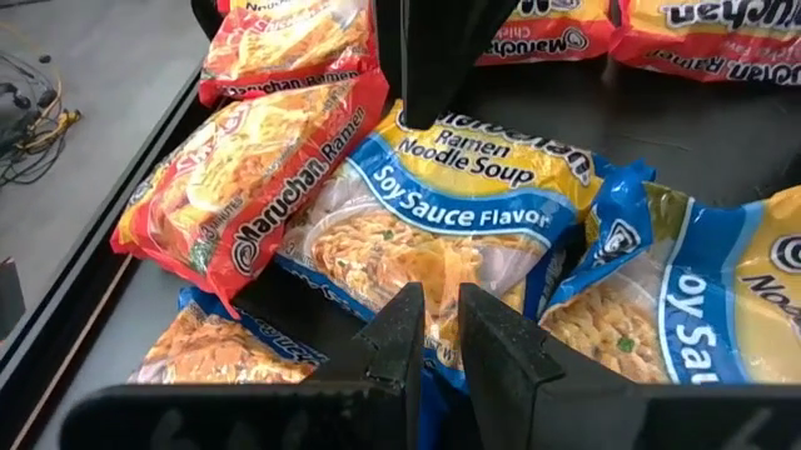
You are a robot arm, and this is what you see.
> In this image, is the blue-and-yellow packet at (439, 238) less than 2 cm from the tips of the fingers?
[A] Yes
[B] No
[B] No
